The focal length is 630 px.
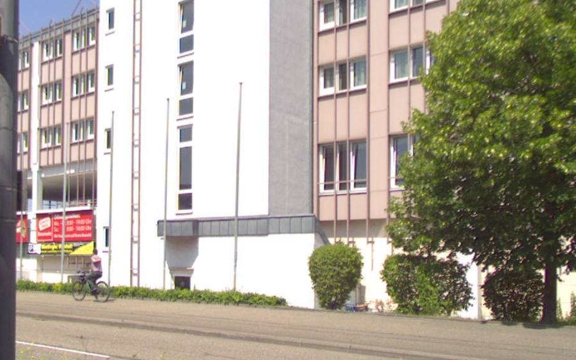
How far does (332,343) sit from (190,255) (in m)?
17.5

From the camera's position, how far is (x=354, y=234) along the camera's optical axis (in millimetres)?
28020

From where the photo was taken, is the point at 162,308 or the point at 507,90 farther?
the point at 162,308

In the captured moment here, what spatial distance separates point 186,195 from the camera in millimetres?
28768

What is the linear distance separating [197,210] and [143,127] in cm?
552

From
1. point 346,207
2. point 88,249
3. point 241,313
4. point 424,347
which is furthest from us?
point 88,249

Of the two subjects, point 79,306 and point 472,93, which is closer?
point 472,93

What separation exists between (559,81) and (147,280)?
2081 cm

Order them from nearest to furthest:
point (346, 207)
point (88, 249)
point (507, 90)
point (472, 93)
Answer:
1. point (472, 93)
2. point (507, 90)
3. point (346, 207)
4. point (88, 249)

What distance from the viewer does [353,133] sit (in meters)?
28.0

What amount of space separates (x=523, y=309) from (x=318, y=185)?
12720mm

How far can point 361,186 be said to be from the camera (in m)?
30.3

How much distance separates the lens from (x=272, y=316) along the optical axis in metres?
16.2

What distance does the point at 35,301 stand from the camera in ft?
70.9

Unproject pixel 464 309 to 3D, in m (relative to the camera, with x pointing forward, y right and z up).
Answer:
(15.85, 4.26, -3.09)

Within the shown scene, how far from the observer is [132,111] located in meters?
31.1

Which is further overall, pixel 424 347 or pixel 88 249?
pixel 88 249

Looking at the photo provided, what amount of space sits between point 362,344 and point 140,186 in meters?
20.8

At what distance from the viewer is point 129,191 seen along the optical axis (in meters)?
30.8

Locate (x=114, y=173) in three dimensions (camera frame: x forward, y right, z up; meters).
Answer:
(31.58, -8.90, 0.39)

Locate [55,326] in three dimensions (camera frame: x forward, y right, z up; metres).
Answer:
(14.68, -5.71, -3.48)

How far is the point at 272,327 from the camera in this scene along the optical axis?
548 inches

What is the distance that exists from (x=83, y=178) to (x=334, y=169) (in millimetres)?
20032
